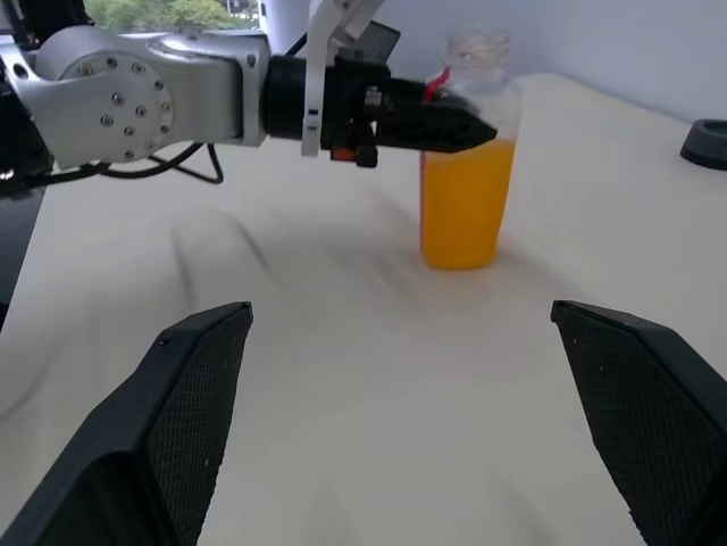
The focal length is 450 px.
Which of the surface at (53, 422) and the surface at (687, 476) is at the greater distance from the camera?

surface at (53, 422)

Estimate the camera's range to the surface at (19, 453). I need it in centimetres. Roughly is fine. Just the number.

23

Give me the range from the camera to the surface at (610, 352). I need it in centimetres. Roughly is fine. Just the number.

8

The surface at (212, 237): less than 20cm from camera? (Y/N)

N

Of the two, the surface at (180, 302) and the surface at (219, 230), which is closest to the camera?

surface at (180, 302)

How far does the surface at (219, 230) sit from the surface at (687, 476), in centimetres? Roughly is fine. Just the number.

37

